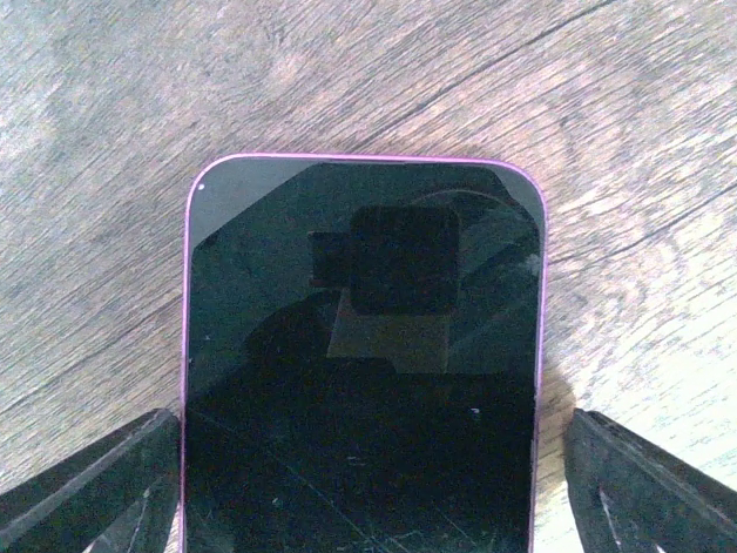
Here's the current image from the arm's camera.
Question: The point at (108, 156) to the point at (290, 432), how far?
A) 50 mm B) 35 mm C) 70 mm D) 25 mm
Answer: C)

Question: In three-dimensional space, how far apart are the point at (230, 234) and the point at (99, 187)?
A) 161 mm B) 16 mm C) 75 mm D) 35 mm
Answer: D)

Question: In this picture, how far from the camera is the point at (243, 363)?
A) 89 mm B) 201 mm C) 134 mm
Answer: A)

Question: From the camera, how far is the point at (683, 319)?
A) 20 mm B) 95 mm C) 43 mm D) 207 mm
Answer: B)

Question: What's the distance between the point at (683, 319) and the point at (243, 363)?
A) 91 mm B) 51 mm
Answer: A)

